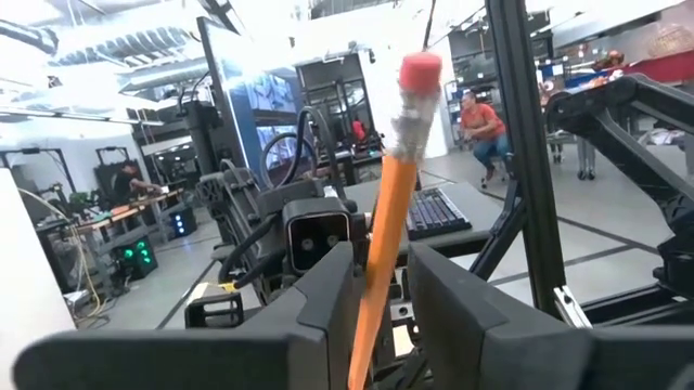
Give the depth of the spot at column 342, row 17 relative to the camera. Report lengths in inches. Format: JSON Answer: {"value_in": 210.8}
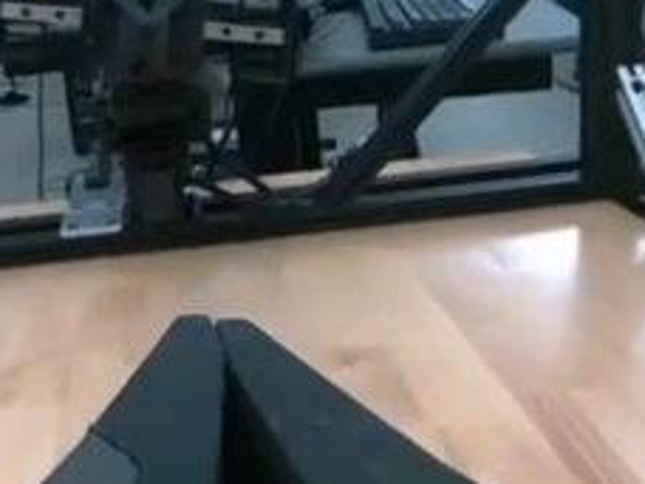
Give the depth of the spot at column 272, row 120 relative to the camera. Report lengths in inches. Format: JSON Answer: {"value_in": 45.1}
